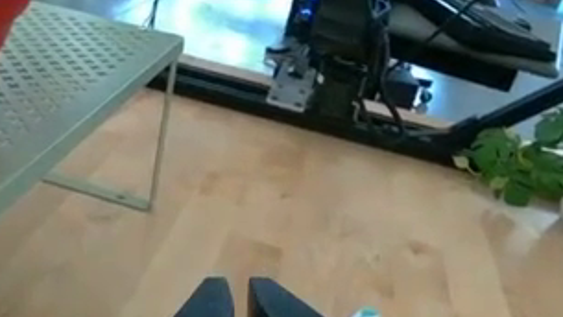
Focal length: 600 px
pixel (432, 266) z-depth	54.9 centimeters.
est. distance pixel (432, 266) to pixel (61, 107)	37.2 centimeters.
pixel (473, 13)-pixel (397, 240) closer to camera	Pixel (397, 240).
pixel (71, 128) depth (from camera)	27.4 centimeters.
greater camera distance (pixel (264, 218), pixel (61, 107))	Pixel (264, 218).
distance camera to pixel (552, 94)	74.0 centimeters.
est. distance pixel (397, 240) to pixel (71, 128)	37.4 centimeters.
